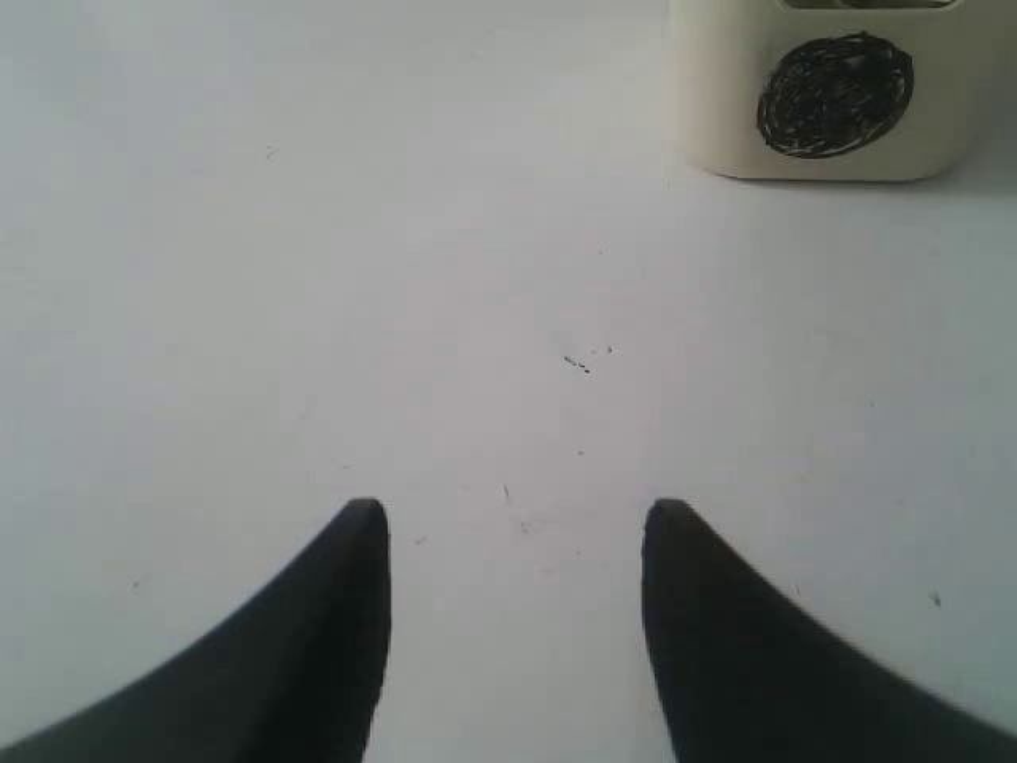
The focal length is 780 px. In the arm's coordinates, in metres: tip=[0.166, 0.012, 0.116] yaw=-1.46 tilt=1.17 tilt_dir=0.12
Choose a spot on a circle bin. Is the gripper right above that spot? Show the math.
Circle bin: at (796, 88)
Where the gripper would land: below the image
Offset right in the image ≈ 0.132 m
Offset up in the image ≈ 0.285 m
Image right, in the arm's axes = (cos(yaw), sin(yaw)) = (cos(-1.46), sin(-1.46)) = (0.111, -0.994)
Image up, in the arm's axes = (-sin(yaw), cos(yaw)) = (0.994, 0.111)
Move = offset right × image right + offset up × image up = 0.132 × (0.111, -0.994) + 0.285 × (0.994, 0.111) = (0.298, -0.100) m
New position = tip + move = (0.166, 0.012) + (0.298, -0.100) = (0.464, -0.088) m
Distance to move = √(0.298² + (-0.100)²) = 0.314 m
Lined up (within 0.02 m)? 0.314 ≥ 0.02, so no
